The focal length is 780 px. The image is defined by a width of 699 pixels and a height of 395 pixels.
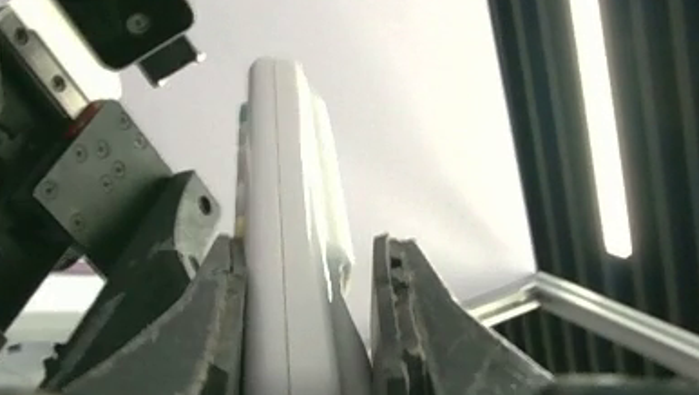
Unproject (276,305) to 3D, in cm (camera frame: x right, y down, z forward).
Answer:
(-1.1, 1.7, 12.2)

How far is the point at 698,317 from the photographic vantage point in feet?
8.458

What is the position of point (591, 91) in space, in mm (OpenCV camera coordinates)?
(819, -362, 2654)

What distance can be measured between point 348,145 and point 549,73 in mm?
2097

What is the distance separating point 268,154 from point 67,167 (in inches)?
4.83

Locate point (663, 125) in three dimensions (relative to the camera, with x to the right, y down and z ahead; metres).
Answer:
(0.982, -0.226, 2.453)

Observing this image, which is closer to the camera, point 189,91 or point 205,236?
point 205,236

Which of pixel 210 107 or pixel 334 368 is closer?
pixel 334 368

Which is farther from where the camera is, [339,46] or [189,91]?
[339,46]

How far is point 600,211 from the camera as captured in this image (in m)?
2.833

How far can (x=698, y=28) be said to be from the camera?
222.7 cm

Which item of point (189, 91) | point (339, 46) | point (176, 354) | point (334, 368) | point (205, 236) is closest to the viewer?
point (176, 354)

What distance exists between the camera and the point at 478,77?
0.979 meters

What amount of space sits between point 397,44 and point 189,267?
0.706m

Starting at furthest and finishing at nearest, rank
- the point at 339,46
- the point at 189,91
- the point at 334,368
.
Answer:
the point at 339,46, the point at 189,91, the point at 334,368

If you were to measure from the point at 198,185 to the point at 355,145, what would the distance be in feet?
2.089

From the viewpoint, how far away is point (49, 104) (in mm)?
263

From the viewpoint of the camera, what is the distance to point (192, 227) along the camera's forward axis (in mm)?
283

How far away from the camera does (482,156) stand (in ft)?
3.280

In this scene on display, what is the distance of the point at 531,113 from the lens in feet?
9.869

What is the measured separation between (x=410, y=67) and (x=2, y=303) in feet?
2.417

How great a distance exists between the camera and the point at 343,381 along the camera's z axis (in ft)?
0.370

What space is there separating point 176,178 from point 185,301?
0.191m
